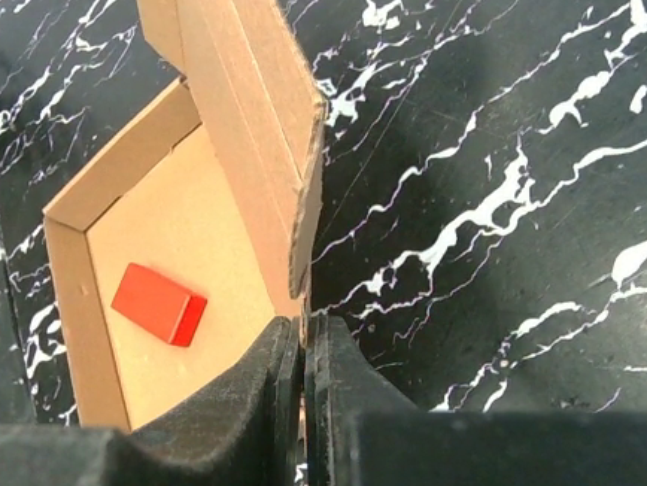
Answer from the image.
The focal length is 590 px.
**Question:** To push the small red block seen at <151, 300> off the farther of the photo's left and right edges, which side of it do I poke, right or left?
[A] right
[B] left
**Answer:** B

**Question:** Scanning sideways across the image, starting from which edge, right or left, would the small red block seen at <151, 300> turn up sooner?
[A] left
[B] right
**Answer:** A

